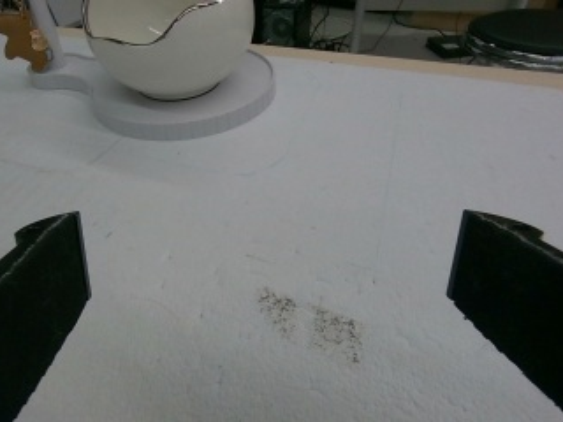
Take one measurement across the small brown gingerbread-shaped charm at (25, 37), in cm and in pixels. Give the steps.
Real size ≈ 3.6 cm
Opposite edges: (6, 51), (37, 30)
Size in the image = √((37 − 6)² + (51 − 30)²) = 37 px
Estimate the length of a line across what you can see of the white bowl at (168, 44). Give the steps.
Real size ≈ 11.5 cm
Opposite edges: (92, 50), (245, 50)
Size in the image = 245 − 92 = 153 px
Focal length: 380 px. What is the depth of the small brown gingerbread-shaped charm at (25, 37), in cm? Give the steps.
Distance from the camera = focal length × real size ÷ size in the image = 380 × 3.6 ÷ 37 = 37.0 cm
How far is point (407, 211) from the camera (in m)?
0.226
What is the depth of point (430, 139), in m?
0.277
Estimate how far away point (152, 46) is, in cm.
25.9
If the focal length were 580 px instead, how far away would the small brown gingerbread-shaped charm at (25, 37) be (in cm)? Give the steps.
Distance from the camera = focal length × real size ÷ size in the image = 580 × 3.6 ÷ 37 = 56.4 cm
